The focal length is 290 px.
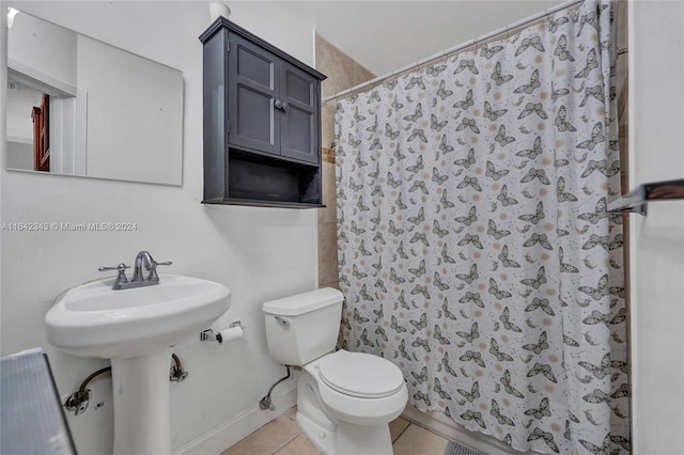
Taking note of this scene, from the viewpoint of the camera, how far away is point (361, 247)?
1.81m

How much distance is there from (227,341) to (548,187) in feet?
5.14

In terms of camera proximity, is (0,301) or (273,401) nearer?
(0,301)

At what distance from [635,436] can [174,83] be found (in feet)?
6.44

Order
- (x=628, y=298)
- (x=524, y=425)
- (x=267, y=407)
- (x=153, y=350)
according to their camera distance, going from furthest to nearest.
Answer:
(x=267, y=407) → (x=524, y=425) → (x=628, y=298) → (x=153, y=350)

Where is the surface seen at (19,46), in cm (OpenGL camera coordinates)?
(-104, 58, -92)

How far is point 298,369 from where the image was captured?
1.71 m

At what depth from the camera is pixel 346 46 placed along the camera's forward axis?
2076 mm

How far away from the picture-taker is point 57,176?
0.98 metres

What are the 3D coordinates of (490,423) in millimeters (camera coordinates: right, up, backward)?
(691, -916, -1332)

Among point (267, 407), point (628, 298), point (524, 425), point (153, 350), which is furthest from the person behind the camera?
point (267, 407)

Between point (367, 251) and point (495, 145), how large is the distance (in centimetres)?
89

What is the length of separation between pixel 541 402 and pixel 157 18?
91.5 inches

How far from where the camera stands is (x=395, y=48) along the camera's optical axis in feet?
6.88

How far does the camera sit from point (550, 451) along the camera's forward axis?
1197mm

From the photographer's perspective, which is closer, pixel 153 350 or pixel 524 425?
pixel 153 350

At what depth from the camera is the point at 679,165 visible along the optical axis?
456mm

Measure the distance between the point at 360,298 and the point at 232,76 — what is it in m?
1.39

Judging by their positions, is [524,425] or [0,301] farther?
[524,425]

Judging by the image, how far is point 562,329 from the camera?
1146 millimetres

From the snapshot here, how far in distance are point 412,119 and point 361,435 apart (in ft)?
5.19

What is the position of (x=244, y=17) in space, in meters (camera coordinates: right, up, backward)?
(-0.52, 1.12, -1.53)

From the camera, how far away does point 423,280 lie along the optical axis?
1543 millimetres
